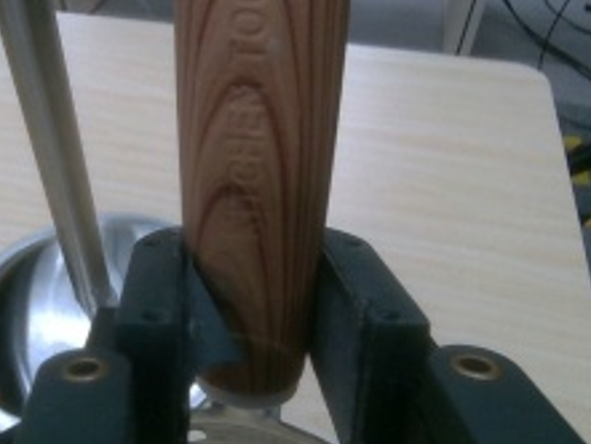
camera range to the handle near <266, 143>: 8.4 cm
the spot at <180, 341> z distance from camera: 7.6 cm
distance camera to the spot at <1, 73>: 42.9 cm
